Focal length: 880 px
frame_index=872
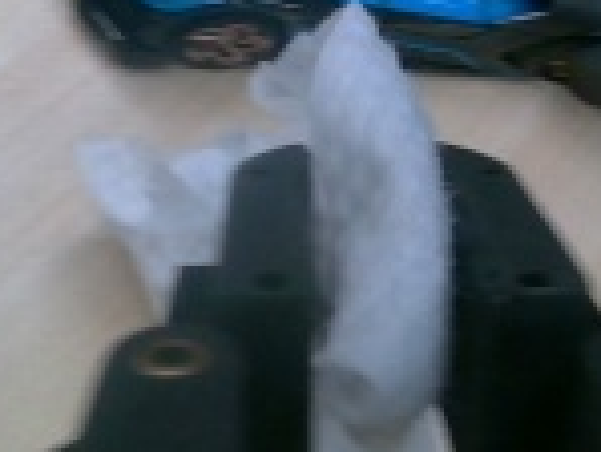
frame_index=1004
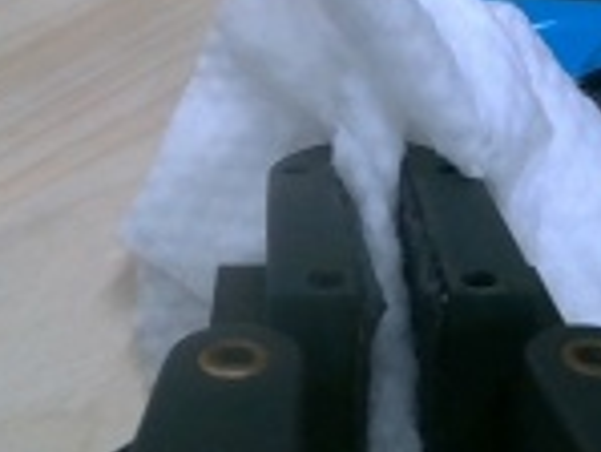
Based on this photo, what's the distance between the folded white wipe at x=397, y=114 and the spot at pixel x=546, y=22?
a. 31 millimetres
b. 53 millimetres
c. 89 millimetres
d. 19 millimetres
b.
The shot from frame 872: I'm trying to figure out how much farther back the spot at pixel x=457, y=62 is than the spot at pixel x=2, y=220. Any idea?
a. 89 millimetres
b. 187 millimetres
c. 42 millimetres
c.
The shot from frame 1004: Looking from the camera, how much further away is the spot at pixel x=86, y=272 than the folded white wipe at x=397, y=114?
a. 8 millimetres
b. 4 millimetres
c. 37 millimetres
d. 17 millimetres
c.
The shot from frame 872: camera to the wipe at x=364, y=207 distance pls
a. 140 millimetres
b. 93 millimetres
b.
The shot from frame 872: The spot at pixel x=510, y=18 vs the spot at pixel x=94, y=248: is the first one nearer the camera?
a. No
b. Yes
a.
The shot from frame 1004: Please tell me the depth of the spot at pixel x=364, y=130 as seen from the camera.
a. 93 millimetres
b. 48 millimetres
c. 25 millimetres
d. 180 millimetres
a.
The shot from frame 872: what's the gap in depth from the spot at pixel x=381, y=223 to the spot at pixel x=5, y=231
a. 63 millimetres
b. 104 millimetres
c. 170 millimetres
a.
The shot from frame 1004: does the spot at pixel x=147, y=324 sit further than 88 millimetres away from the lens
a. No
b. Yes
b.
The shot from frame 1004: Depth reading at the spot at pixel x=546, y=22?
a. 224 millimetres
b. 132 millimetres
b.
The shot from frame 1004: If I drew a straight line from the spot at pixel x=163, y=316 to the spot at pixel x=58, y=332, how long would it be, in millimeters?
15 millimetres
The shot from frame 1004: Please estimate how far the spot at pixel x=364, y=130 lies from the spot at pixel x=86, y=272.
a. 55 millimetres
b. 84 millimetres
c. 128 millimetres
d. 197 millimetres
a.
